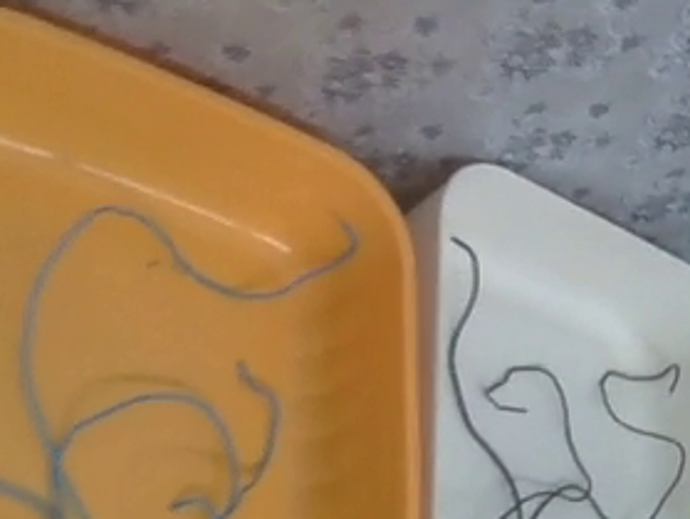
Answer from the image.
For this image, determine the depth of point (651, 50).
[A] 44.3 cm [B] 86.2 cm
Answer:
[A]
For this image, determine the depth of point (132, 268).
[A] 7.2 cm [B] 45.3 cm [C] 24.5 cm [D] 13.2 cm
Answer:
[B]
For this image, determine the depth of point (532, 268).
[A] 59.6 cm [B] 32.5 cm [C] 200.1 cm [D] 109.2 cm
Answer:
[A]
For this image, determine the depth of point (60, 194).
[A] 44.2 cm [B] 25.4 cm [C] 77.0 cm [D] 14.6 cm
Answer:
[A]
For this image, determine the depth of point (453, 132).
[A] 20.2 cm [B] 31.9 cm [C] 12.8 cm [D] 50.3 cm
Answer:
[D]
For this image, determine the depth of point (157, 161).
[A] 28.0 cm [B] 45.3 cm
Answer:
[B]
